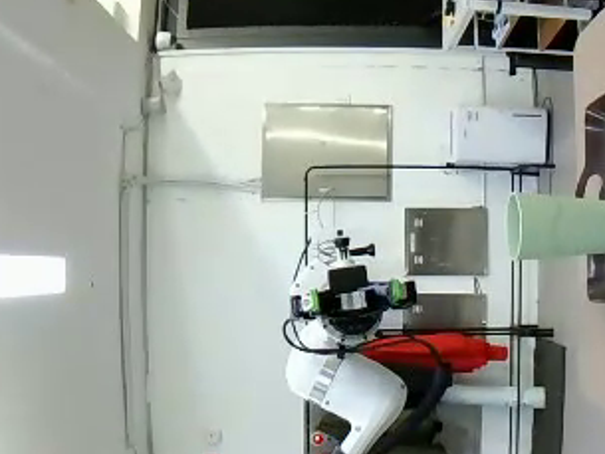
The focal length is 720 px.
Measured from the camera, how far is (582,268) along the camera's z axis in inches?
136.98

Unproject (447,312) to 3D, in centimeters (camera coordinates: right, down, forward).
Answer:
(85.5, 50.0, 418.2)

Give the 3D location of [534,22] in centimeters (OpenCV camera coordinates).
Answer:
(113.0, -105.5, 340.5)

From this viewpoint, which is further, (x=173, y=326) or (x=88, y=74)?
(x=173, y=326)

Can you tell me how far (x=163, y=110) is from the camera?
4.339m

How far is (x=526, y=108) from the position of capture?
4.143 meters

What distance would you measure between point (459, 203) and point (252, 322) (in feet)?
4.611

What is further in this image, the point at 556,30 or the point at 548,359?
the point at 548,359

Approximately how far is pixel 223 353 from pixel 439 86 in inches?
80.57

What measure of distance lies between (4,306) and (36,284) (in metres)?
0.293

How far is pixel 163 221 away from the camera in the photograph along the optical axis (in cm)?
428.5

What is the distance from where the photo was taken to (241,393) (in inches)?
165.25

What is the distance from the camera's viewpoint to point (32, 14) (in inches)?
109.91

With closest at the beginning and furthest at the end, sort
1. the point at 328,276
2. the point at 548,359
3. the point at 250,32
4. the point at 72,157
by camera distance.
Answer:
1. the point at 328,276
2. the point at 72,157
3. the point at 548,359
4. the point at 250,32

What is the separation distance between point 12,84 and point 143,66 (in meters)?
1.660

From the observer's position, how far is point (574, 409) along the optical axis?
11.447 ft

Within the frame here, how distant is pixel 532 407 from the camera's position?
4.104 metres

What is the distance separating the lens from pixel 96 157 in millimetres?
3553

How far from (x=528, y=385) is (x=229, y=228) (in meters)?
2.027

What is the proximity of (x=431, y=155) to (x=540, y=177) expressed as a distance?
672mm

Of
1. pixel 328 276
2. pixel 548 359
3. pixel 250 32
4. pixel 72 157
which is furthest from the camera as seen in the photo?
pixel 250 32

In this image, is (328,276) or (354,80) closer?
(328,276)

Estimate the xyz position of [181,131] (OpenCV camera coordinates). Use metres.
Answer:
(-0.736, -0.584, 4.322)
